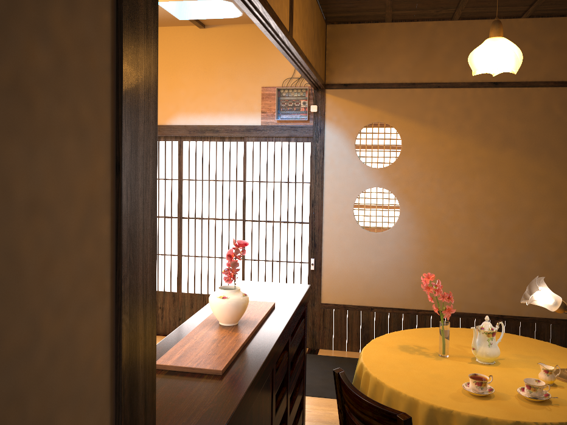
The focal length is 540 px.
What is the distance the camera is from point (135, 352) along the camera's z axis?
4.03 ft

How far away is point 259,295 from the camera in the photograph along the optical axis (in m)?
3.20

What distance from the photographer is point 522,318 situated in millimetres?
4809

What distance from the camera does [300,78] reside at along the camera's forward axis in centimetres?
498

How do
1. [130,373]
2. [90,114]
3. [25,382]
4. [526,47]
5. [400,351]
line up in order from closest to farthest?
[25,382] < [90,114] < [130,373] < [400,351] < [526,47]

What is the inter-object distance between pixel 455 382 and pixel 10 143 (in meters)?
2.44

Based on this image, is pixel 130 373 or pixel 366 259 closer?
pixel 130 373

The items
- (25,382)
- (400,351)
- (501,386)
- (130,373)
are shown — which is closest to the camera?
(25,382)

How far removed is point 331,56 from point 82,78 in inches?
165

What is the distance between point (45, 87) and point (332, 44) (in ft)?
14.2

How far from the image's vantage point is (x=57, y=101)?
0.92 metres

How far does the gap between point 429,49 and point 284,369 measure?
3.29m

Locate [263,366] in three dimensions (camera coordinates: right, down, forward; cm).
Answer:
(-8, 60, 212)

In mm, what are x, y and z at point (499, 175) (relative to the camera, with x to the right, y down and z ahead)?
(1892, -327, 4743)

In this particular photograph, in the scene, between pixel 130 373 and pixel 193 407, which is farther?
pixel 193 407

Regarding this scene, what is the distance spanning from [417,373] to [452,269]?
2.29 m

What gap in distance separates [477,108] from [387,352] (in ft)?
8.59

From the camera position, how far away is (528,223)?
4.74 m

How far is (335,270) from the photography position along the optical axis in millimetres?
5081

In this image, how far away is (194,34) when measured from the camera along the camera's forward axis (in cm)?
513

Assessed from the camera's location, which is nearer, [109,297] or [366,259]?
[109,297]

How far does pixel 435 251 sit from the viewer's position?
4.90 metres

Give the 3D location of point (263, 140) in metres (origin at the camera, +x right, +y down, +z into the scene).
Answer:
(-0.19, -0.68, 5.11)
